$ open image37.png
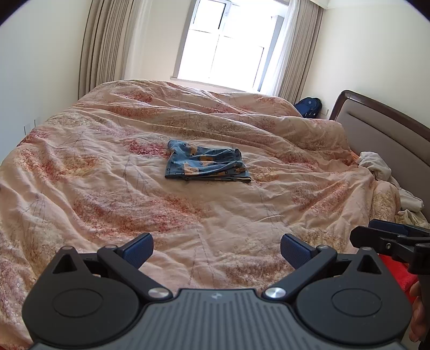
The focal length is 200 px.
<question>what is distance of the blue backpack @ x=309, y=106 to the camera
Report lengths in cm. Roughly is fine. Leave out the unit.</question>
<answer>220</answer>
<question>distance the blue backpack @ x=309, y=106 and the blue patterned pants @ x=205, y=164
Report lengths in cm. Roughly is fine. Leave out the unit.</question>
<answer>224</answer>
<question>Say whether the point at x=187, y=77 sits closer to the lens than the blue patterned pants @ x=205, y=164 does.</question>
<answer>no</answer>
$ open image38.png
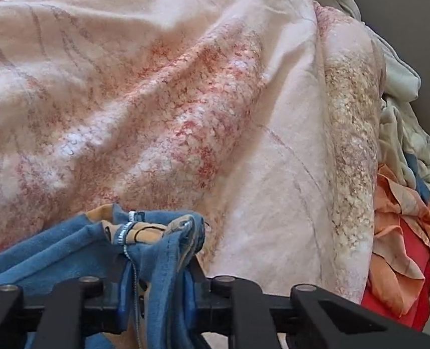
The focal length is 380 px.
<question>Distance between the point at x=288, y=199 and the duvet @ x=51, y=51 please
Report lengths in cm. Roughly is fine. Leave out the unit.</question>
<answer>17</answer>
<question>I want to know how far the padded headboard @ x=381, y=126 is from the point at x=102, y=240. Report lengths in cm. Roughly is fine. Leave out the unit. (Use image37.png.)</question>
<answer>190</answer>
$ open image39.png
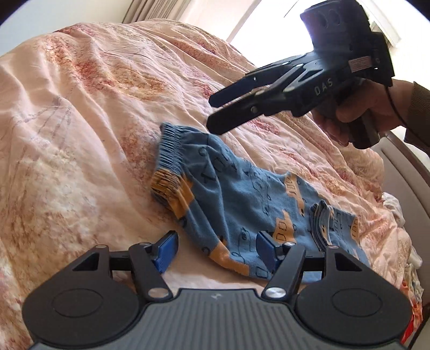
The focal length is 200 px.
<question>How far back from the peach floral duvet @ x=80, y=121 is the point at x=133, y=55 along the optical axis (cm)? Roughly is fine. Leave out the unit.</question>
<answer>17</answer>
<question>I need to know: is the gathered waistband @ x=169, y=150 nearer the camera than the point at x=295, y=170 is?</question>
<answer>yes</answer>
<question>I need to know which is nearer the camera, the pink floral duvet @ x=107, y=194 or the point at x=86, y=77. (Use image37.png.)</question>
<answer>pink floral duvet @ x=107, y=194</answer>
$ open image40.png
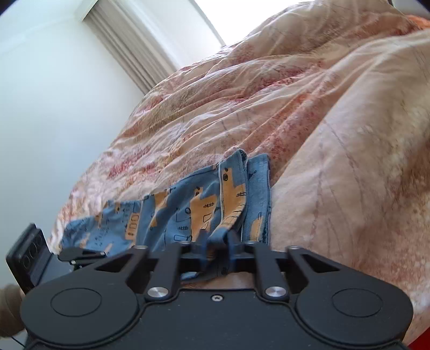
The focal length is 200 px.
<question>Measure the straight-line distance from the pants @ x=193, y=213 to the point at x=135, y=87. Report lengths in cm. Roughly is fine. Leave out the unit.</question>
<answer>293</answer>
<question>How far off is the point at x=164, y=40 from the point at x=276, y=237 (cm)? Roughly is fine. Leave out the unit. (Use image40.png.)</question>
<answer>278</answer>
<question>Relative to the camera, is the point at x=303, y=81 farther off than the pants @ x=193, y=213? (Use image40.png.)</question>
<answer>yes</answer>
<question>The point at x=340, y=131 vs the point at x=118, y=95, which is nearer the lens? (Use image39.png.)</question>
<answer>point at x=340, y=131</answer>
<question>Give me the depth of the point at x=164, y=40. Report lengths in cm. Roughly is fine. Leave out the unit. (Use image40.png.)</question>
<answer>203</answer>
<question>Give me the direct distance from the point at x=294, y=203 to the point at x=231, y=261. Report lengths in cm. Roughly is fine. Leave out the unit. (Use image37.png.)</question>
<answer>28</answer>
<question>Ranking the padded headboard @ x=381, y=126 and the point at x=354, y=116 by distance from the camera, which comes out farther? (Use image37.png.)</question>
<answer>point at x=354, y=116</answer>
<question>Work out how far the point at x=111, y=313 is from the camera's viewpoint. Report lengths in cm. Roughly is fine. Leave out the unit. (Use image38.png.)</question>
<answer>9</answer>
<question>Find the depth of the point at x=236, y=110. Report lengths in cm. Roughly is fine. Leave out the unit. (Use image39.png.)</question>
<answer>14</answer>
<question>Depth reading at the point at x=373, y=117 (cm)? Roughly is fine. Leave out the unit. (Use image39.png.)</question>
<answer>15</answer>
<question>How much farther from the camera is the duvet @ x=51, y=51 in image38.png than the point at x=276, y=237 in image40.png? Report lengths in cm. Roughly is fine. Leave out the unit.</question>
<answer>5</answer>
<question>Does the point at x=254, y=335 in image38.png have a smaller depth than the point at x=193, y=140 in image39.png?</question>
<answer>yes</answer>
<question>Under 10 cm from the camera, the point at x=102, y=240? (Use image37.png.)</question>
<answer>no</answer>
